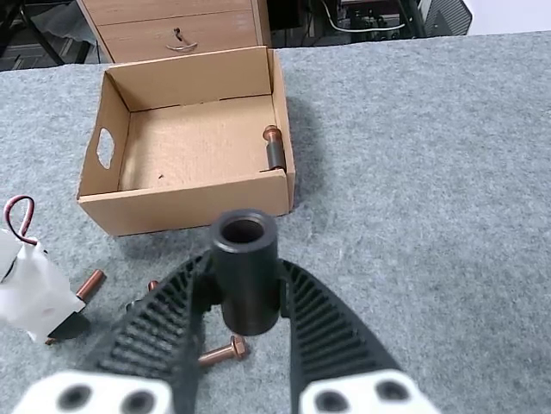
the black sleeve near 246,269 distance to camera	115 mm
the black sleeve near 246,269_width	20 mm
